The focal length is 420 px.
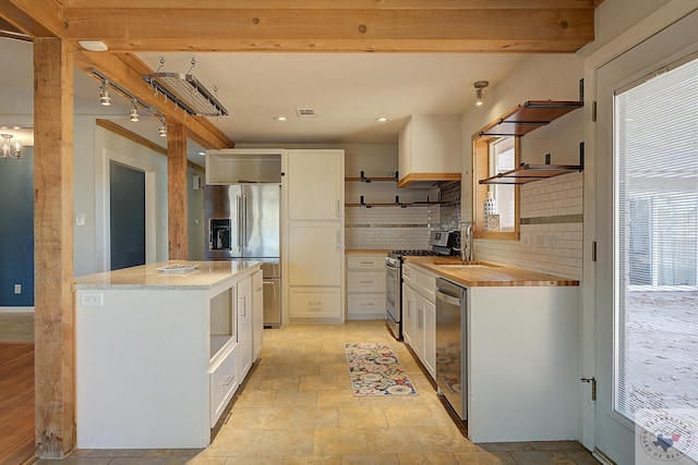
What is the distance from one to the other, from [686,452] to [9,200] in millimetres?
7279

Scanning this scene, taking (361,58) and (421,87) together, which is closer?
(361,58)

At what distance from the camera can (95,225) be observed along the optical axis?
15.4 feet

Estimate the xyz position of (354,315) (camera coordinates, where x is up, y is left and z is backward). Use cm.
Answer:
(-108, -8, -542)

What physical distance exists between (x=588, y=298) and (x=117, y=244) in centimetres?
621

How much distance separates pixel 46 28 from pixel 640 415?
339 centimetres

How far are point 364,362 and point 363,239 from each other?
2405mm

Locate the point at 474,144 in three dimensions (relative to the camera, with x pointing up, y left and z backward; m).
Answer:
(0.84, -1.20, -3.99)

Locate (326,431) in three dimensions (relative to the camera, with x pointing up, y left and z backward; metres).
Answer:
(-1.16, 0.13, -2.42)

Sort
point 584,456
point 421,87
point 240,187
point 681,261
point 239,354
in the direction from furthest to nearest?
point 240,187 → point 421,87 → point 239,354 → point 584,456 → point 681,261

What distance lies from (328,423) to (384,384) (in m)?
0.73

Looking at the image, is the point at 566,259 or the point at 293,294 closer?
the point at 566,259

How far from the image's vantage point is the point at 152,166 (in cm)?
630

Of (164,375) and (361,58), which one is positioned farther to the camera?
(361,58)

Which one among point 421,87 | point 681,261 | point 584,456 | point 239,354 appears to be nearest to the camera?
point 681,261

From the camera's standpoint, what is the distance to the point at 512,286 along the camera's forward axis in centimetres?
232

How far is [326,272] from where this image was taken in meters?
5.21

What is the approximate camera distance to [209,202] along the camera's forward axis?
511 cm

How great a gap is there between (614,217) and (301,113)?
313 centimetres

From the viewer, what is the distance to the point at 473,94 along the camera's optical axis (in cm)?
375

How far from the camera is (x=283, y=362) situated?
3684mm

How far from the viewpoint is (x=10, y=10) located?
1.86 m

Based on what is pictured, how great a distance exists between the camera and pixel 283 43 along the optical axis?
2.26 m
